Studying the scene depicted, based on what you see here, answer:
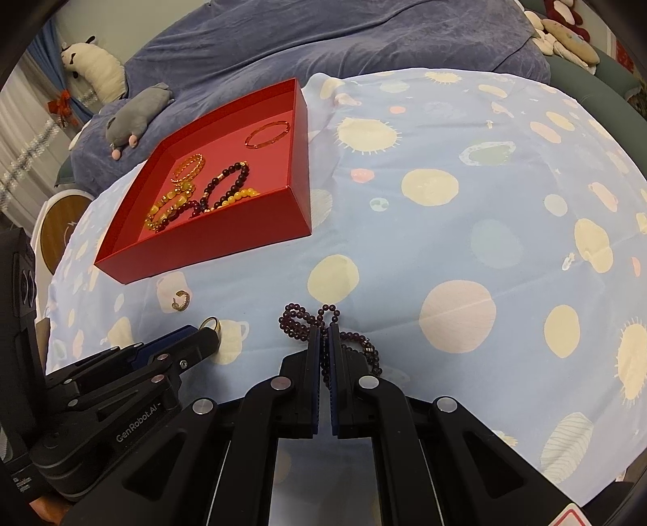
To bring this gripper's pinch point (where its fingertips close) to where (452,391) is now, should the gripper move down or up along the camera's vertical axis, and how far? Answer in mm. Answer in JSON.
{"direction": "down", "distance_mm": 28}

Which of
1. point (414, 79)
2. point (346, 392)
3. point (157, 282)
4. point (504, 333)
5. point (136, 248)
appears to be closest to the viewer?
point (346, 392)

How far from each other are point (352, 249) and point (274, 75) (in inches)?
31.91

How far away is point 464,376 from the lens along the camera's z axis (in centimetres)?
11.3

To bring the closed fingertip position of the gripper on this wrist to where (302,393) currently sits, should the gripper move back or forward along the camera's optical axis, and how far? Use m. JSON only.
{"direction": "back", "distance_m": 0.053}

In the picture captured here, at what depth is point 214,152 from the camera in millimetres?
302

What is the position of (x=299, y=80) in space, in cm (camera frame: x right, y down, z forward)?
(-8.2, -61.8, 63.2)

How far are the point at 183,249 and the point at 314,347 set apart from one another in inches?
5.78

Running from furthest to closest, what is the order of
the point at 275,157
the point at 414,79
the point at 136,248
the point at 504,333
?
the point at 414,79 > the point at 275,157 > the point at 136,248 > the point at 504,333

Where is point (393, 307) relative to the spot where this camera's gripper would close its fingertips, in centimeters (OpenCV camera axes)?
(3.9, -1.6, 1.3)

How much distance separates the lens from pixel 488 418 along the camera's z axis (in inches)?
3.79

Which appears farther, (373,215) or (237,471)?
(373,215)

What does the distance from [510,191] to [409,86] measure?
0.236 meters

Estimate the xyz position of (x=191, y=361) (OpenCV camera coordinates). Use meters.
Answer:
(-0.080, 0.054, 0.128)

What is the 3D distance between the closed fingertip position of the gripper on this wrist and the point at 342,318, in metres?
0.023

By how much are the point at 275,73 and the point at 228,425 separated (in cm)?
91.8

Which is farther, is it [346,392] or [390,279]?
[390,279]

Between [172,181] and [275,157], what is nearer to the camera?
[275,157]

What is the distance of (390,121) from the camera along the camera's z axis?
0.233 metres

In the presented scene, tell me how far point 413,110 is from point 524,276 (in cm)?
22.6

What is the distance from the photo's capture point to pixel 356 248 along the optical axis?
16.8cm

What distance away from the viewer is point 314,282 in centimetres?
16.4

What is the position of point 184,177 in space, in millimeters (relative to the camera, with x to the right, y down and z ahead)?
(-186, -125, 277)

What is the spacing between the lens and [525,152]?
16.9cm

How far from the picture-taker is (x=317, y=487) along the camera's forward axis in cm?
10.2

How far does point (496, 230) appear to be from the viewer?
0.146 metres

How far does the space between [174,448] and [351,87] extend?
0.393 m
